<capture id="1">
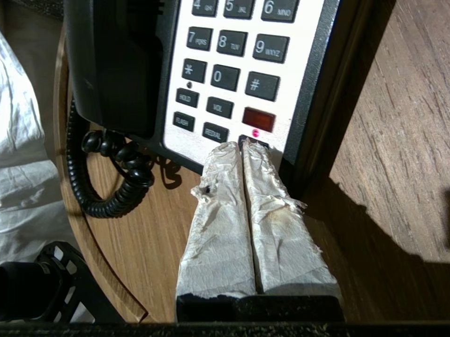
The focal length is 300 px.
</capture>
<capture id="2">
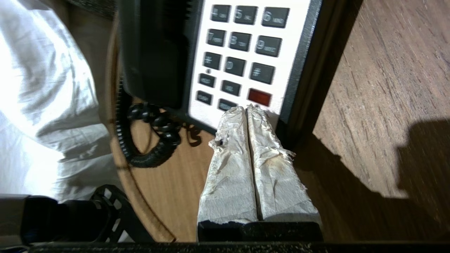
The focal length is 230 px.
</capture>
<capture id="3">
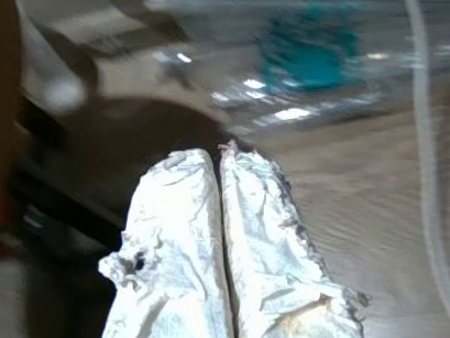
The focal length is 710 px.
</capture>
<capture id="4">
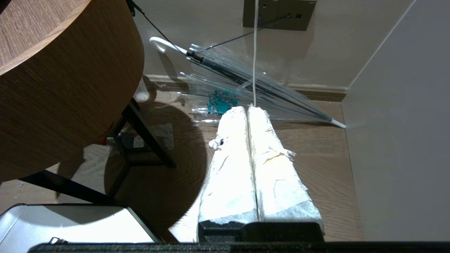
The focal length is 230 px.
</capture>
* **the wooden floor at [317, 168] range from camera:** 72.9 cm
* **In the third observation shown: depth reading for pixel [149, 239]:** 9.3 cm
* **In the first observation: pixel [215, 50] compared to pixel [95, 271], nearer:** pixel [215, 50]
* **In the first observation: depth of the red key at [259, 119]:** 12.7 cm
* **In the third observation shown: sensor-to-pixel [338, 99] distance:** 75.0 cm
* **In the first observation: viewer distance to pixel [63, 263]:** 51.3 cm
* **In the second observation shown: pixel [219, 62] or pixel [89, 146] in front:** pixel [219, 62]
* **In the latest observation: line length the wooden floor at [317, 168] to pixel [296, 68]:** 33.4 cm
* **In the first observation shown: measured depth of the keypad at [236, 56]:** 12.9 cm
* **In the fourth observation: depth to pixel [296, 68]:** 73.7 cm
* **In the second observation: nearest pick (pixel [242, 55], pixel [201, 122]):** pixel [242, 55]
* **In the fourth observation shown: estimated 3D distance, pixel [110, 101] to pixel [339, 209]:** 67.9 cm
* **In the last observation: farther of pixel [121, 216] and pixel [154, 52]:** pixel [154, 52]
